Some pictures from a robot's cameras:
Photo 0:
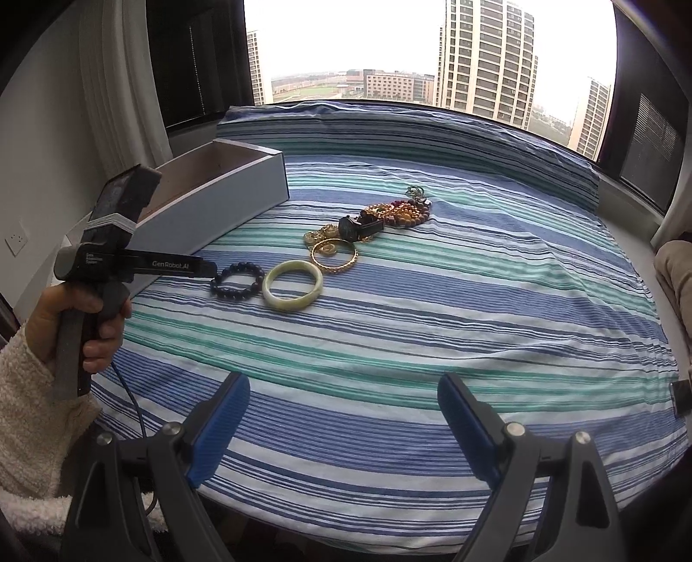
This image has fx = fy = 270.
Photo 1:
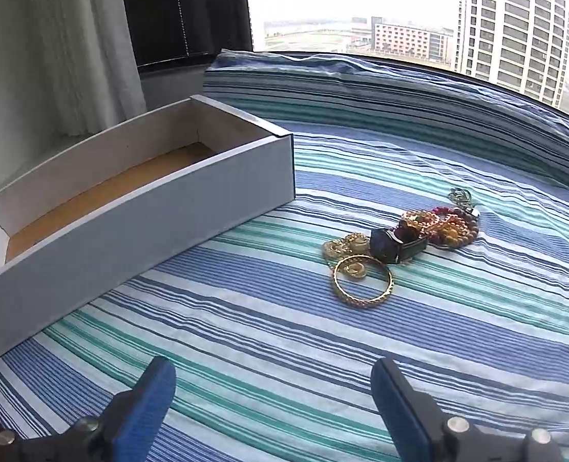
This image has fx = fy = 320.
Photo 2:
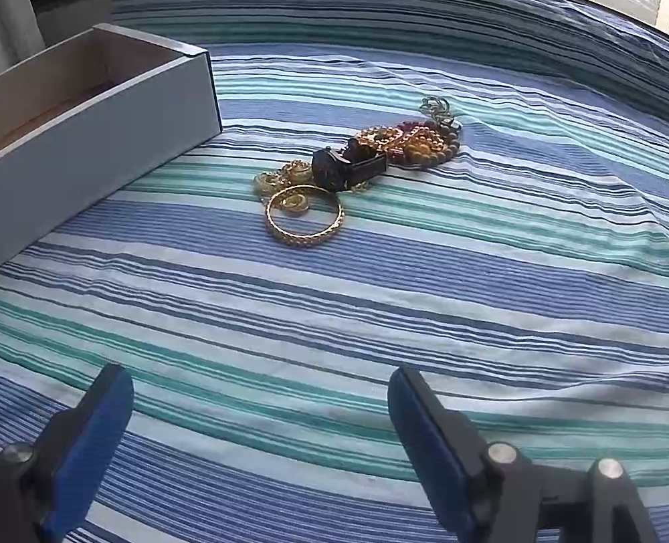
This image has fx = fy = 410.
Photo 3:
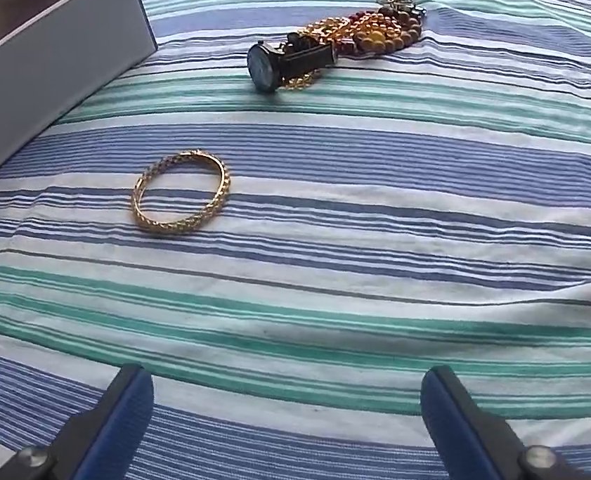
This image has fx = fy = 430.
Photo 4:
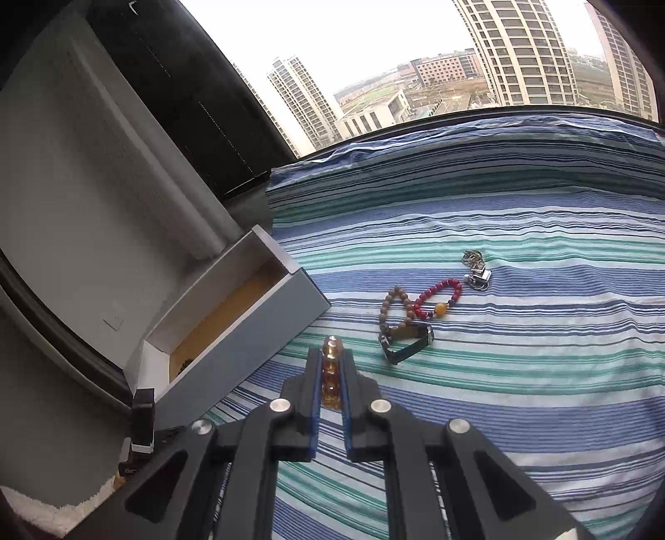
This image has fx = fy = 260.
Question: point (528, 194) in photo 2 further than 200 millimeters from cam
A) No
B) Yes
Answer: B

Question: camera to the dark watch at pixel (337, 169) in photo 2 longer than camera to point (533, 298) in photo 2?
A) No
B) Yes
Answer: B

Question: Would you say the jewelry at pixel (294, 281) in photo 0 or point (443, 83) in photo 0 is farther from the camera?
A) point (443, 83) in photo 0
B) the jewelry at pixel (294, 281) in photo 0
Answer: A

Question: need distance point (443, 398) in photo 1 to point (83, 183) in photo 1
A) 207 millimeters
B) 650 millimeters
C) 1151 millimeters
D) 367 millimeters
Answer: B

